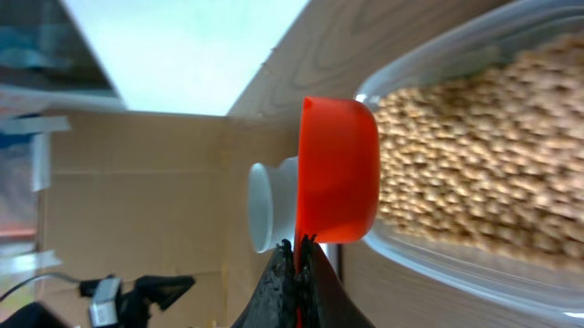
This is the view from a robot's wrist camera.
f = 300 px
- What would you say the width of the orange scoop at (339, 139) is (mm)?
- 30mm.
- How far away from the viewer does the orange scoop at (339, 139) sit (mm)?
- 105mm.
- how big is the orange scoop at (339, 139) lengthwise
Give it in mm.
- 54mm.
